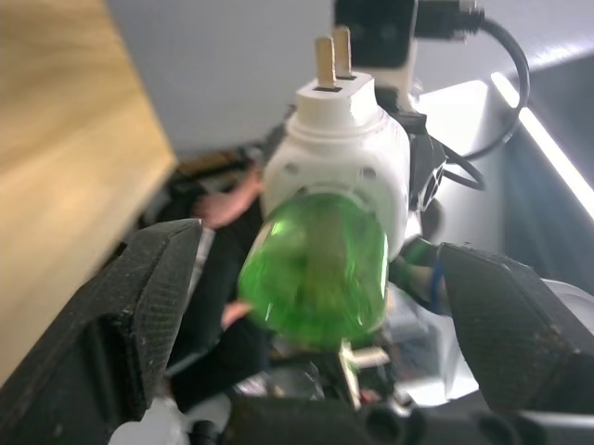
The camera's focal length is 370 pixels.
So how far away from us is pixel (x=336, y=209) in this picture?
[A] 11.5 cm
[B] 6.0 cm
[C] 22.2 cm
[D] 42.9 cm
[A]
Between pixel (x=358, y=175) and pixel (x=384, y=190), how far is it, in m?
0.011 m
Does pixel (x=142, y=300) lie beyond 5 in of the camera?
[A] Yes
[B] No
[B]
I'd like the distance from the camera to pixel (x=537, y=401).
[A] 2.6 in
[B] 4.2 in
[A]
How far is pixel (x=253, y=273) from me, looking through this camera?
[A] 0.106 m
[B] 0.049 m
[A]
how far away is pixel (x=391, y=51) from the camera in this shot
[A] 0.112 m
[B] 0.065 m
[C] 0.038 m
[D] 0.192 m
[D]
